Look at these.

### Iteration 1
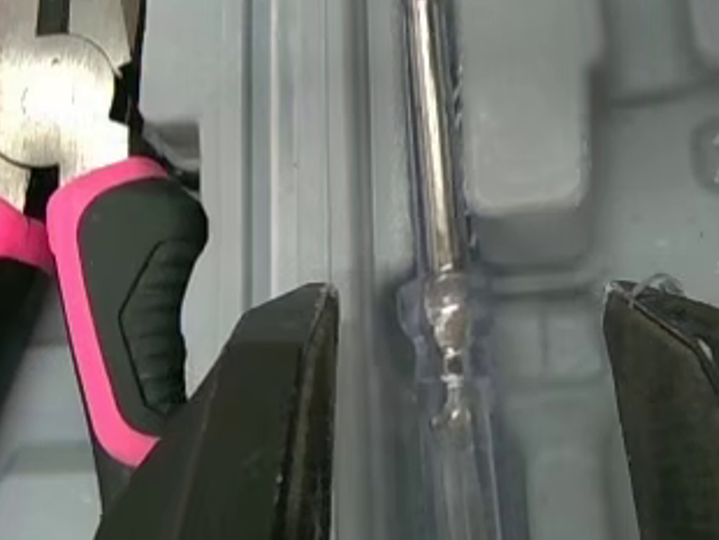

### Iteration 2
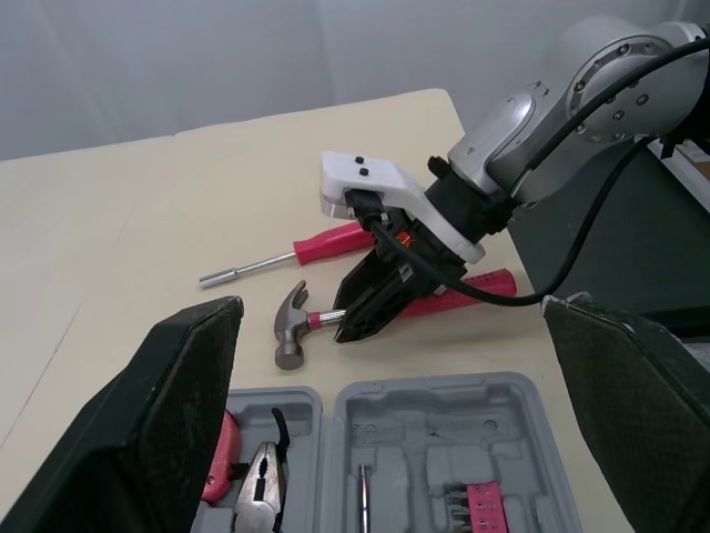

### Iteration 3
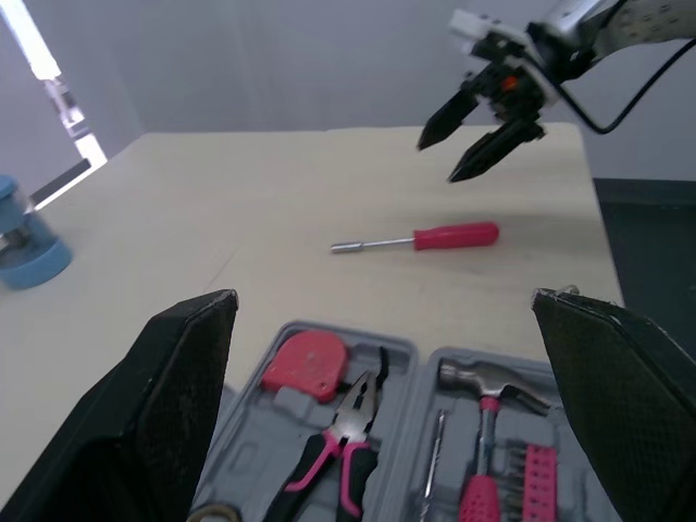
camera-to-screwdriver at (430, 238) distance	0.428 metres
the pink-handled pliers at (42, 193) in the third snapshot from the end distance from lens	0.135 metres
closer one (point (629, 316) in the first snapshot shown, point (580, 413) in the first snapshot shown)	Point (629, 316) in the first snapshot shown
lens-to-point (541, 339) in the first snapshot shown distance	0.114 metres
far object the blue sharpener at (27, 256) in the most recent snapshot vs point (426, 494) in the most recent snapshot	The blue sharpener at (27, 256) in the most recent snapshot
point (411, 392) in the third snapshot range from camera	0.295 metres
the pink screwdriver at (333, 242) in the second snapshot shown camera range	0.371 metres
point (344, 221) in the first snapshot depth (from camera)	0.115 metres
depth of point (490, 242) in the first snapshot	0.115 metres
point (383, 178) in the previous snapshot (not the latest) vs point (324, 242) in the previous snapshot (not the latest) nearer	Point (383, 178) in the previous snapshot (not the latest)
